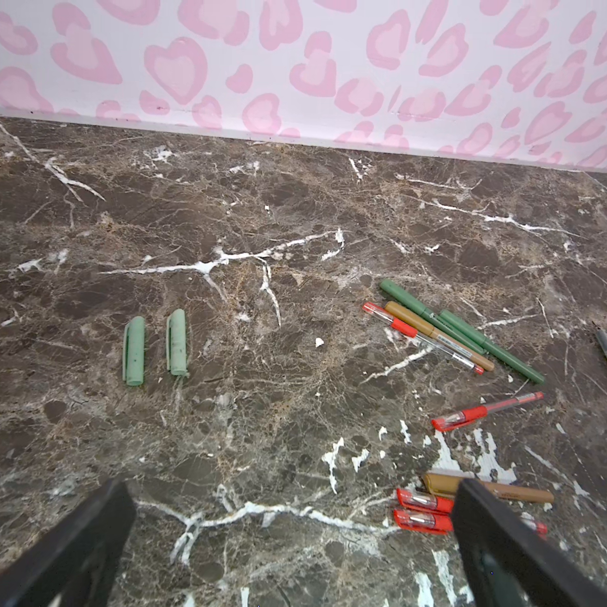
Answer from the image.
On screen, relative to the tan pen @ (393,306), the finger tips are lower.
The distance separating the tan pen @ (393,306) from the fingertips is 317 mm.
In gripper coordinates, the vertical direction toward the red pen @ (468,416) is down.
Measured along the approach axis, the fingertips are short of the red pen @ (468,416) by 197 mm.
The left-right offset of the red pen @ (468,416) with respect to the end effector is 181 mm to the right.
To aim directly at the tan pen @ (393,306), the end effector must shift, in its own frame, down.
